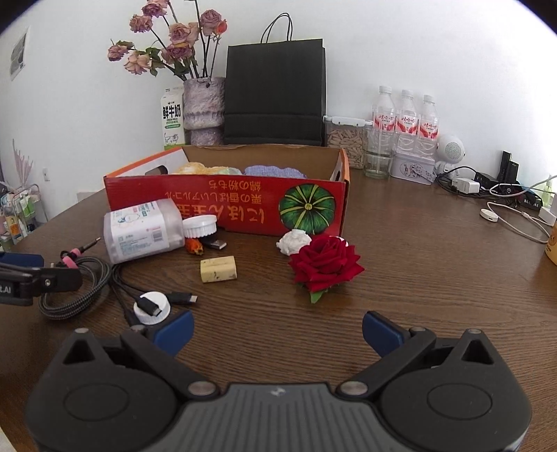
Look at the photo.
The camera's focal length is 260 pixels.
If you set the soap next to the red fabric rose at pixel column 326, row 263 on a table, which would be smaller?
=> The soap
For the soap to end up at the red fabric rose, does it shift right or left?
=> Right
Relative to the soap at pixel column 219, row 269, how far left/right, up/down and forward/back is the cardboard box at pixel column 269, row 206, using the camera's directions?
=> Right 1.6 inches, up 2.5 inches, forward 2.0 inches
